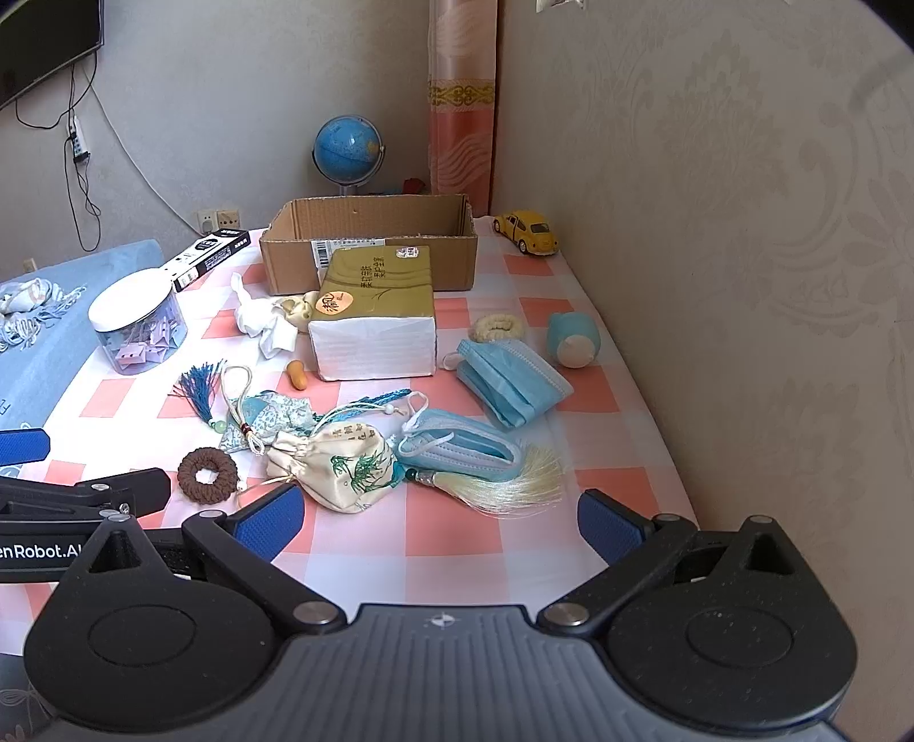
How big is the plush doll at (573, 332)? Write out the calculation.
Actual size ≈ 4.6 cm
Edges: (573, 312), (573, 367)
Size in pixels = 367 − 312 = 55 px
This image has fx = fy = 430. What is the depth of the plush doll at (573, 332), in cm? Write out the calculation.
Distance from the camera = focal length × actual size / size in pixels = 430 × 4.6 / 55 = 36.0 cm
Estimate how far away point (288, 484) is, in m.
0.12
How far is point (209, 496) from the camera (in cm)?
24.4
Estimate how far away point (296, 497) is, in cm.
12.4
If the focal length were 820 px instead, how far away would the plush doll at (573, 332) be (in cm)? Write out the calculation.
Distance from the camera = focal length × actual size / size in pixels = 820 × 4.6 / 55 = 68.6 cm
